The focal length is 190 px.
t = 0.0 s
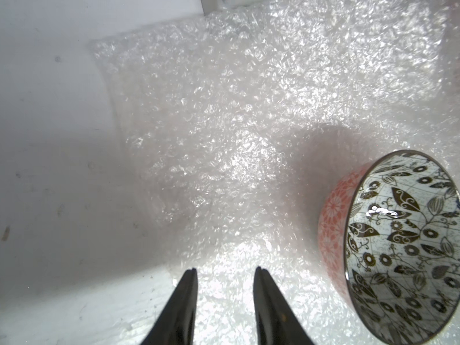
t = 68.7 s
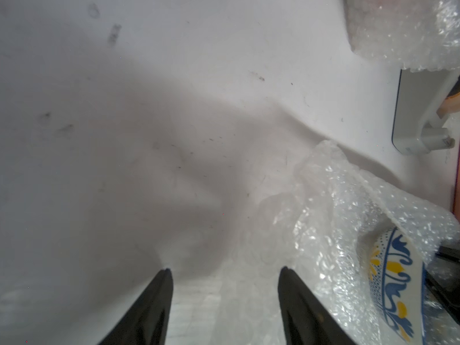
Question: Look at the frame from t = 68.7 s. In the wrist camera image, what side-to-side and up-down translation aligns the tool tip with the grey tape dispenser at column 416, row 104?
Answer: 22 cm right, 5 cm up

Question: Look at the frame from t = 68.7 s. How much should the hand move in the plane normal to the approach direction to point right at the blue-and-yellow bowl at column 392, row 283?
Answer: 14 cm right, 7 cm down

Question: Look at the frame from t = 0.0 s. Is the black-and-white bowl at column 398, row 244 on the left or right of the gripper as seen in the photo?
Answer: Right

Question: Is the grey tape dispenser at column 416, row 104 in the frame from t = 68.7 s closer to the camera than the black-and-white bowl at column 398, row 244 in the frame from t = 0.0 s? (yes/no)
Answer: No

